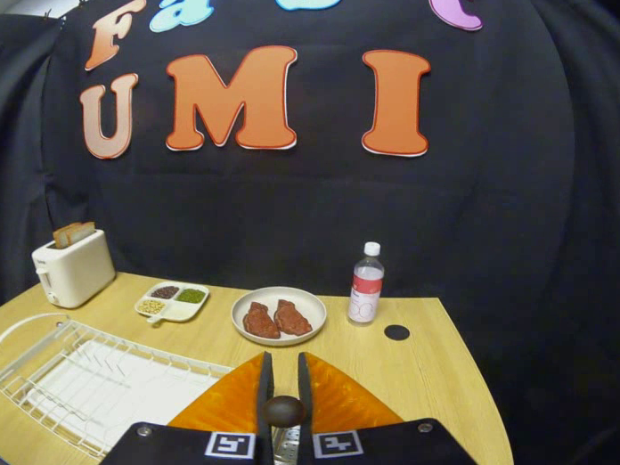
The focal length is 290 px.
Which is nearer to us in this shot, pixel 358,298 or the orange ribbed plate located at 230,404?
The orange ribbed plate located at 230,404.
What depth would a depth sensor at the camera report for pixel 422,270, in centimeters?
69.7cm.
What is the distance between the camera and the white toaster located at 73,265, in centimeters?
49.9cm.
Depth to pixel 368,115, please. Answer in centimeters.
58.9cm.
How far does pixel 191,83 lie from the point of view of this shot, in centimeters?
59.6cm.
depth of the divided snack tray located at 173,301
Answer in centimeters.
59.0cm.
